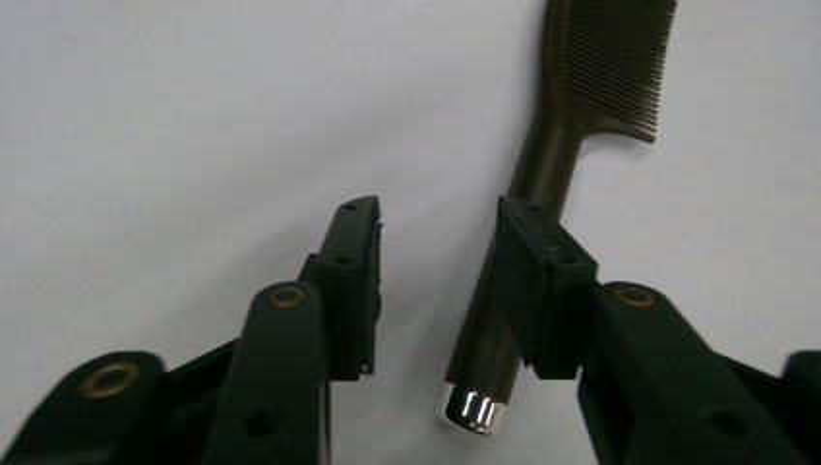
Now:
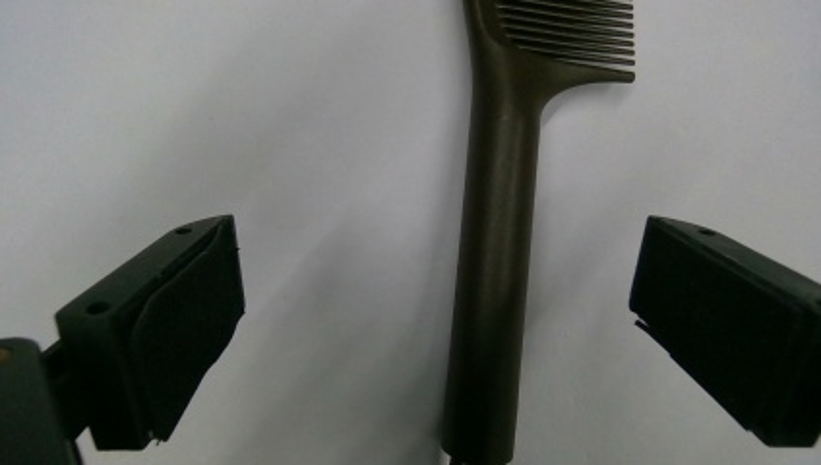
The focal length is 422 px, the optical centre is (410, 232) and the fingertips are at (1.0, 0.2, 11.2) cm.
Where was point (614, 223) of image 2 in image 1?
[622, 247]
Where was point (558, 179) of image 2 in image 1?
[584, 201]
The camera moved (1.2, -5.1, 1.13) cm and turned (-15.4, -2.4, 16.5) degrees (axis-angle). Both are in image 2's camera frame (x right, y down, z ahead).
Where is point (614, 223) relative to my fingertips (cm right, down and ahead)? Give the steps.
In image 1: (622, 247)
Lens distortion: small
Corrected for the turn = (622, 247) rotated by (15.4, 2.4, -16.5) degrees = (634, 63)
Disparity in y = 63 − 223 = -160 px
Pixels from centre = 63 − 232 = -169 px
Depth = (focal length × move down − pixels from centre × move ahead) / disparity = (422 × (-5.1) − (-169) × 1.13) / (-160) = (-2152.2 − (-190.97)) / (-160) = -1961.23 / (-160) = 12.3 cm
Right of the camera = (x − centre x) × depth / focal length = (614 − 410) × 12.3 / 422 = 5.9 cm
Down from the camera = (y − centre y) × depth / focal length = (223 − 232) × 12.3 / 422 = -0.3 cm
From the fingertips = (right, down, depth) − fingertips = (5.9, -0.3, 12.3) − (1.0, 0.2, 11.2) = (4.9, -0.5, 1.1) cm
Would the fingertips close on that exact spot? maybe
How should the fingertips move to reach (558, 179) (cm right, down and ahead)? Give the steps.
In image 1: (584, 201)
Lens distortion: small
Corrected for the turn = (584, 201) rotated by (15.4, 2.4, -16.5) degrees = (584, 24)
Disparity in y = 24 − 179 = -155 px
Pixels from centre = 24 − 232 = -208 px
Depth = (focal length × move down − pixels from centre × move ahead) / disparity = (422 × (-5.1) − (-208) × 1.13) / (-155) = (-2152.2 − (-235.04)) / (-155) = -1917.16 / (-155) = 12.4 cm
Right of the camera = (x − centre x) × depth / focal length = (558 − 410) × 12.4 / 422 = 4.3 cm
Down from the camera = (y − centre y) × depth / focal length = (179 − 232) × 12.4 / 422 = -1.6 cm
From the fingertips = (right, down, depth) − fingertips = (4.3, -1.6, 12.4) − (1.0, 0.2, 11.2) = (3.3, -1.8, 1.2) cm
Would the fingertips close on that exact spot? no
